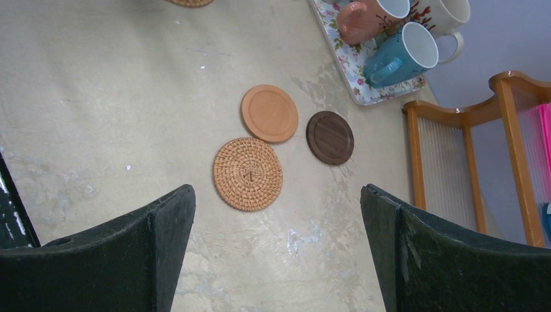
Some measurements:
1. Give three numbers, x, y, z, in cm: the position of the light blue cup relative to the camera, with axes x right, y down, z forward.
19.2, -16.0, 42.7
